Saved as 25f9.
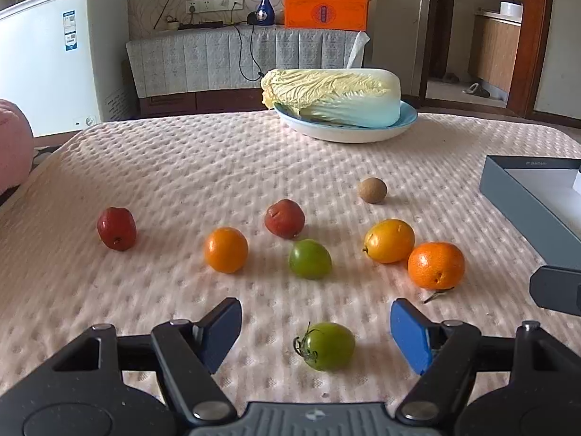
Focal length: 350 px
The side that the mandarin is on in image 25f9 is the right.
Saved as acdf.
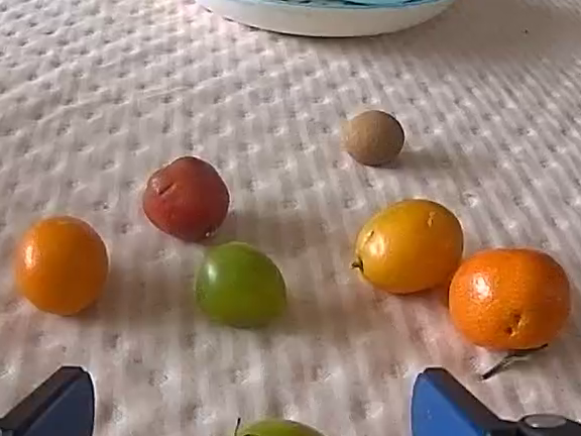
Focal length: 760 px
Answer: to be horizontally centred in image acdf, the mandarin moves left.
